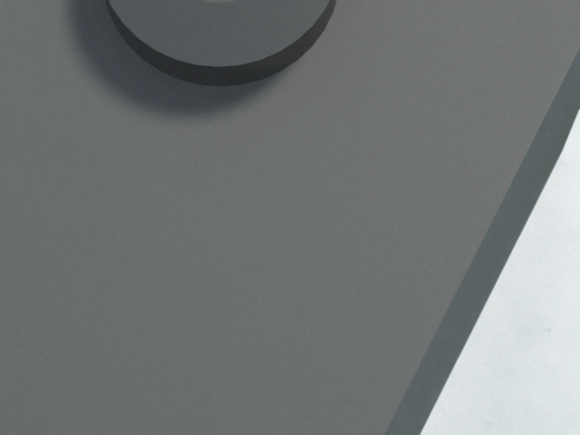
> Which object has the greater depth, the point at x=530, y=217 or the point at x=285, y=111?
point at x=530, y=217
> Which object has the greater depth, the point at x=182, y=161 or the point at x=575, y=110?
point at x=575, y=110
> Which object has the greater depth, the point at x=550, y=129 or the point at x=374, y=239?
point at x=550, y=129
